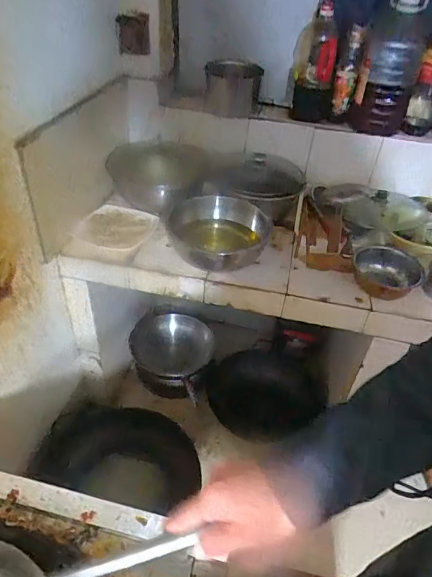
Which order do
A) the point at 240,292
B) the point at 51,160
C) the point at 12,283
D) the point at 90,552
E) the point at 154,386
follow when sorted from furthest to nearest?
the point at 154,386, the point at 51,160, the point at 240,292, the point at 12,283, the point at 90,552

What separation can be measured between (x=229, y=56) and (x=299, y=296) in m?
0.815

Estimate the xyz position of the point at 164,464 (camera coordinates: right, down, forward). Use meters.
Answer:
(-0.156, 0.539, 1.306)

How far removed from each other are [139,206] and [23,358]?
54.5 centimetres

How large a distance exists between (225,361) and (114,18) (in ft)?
3.802

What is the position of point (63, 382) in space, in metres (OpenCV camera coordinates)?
(-0.457, 0.282, 1.279)

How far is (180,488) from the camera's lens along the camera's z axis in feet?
4.155

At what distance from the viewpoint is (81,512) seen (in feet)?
2.055

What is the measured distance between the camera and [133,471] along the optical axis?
126.0 centimetres

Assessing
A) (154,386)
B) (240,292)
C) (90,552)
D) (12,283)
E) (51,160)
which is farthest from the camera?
(154,386)

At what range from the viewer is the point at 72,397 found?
4.248 feet

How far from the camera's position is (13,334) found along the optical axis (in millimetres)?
985

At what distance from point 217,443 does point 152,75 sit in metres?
1.184

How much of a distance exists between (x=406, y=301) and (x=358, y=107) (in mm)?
642

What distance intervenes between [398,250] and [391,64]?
1.670 feet

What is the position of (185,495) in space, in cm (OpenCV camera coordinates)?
(-9.1, 61.0, 125.9)

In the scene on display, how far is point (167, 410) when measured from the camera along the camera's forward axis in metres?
1.545

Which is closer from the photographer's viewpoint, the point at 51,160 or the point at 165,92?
the point at 51,160

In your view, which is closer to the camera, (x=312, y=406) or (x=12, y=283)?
(x=12, y=283)

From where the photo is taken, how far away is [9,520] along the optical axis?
632mm

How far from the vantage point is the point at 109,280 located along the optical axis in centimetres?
110.2

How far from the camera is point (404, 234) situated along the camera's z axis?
3.766 ft

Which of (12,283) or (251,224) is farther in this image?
(251,224)
